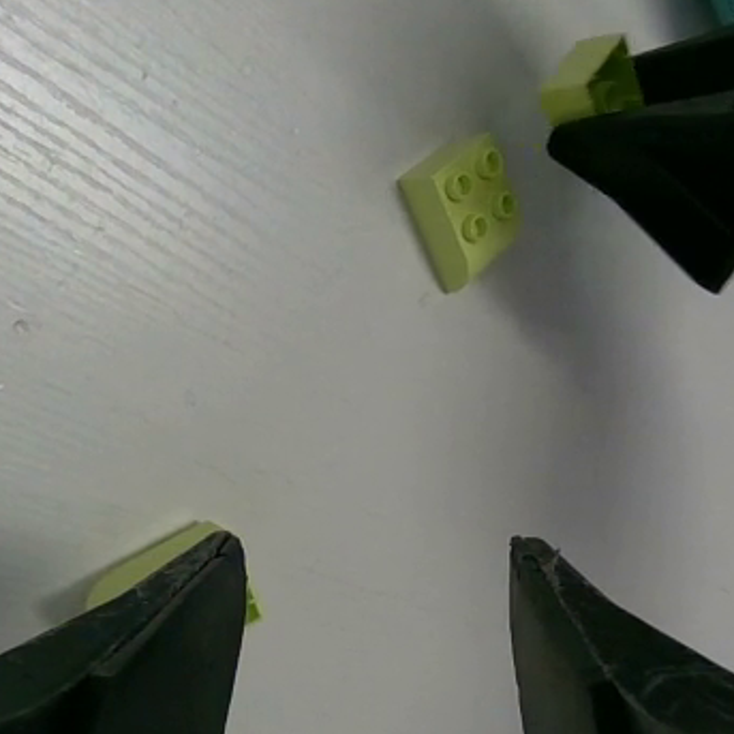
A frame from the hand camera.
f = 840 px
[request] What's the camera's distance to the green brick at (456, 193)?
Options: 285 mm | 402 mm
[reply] 285 mm
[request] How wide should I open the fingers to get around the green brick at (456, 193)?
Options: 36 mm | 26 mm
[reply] 36 mm
